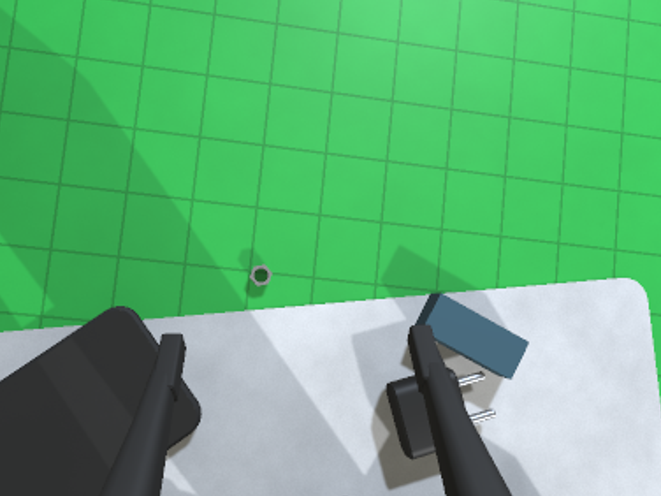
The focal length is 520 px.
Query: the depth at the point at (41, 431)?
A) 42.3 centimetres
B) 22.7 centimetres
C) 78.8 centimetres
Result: B
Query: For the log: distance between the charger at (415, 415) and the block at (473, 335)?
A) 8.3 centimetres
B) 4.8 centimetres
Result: B
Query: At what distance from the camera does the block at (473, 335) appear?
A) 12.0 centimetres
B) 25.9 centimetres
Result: B
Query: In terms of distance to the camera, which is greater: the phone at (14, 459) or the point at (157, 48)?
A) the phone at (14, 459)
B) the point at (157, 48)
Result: B
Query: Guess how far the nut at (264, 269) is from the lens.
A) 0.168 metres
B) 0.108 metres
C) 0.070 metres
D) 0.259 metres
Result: D
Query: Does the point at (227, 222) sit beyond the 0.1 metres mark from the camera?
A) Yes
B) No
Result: A
